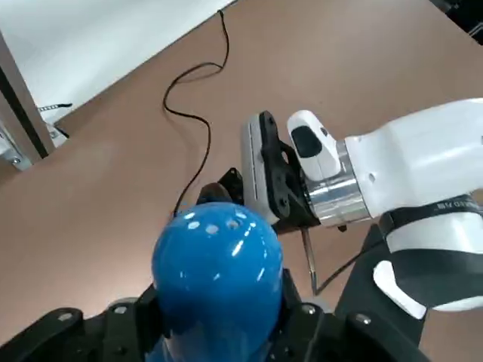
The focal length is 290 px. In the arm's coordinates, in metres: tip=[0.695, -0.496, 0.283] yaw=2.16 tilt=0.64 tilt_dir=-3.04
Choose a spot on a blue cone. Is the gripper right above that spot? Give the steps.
Blue cone: at (218, 265)
Where the gripper would land: (227, 280)
Gap right in the picture: about -0.017 m
Gap up in the picture: about -0.002 m
Picture right, in the arm's axes = (cos(yaw), sin(yaw)) = (cos(2.16), sin(2.16)) = (-0.556, 0.831)
Picture up, in the arm's axes = (-sin(yaw), cos(yaw)) = (-0.831, -0.556)
Move = gap right * picture right + gap up * picture up = -0.017 * (-0.556, 0.831) + (-0.002) * (-0.831, -0.556) = (0.011, -0.013) m
Goal = tip + move = (0.695, -0.496) + (0.011, -0.013) = (0.706, -0.509) m
Length of the move = sqrt(0.011^2 + (-0.013)^2) = 0.017 m
Lined up (within 0.02 m)? 0.017 < 0.02, so yes
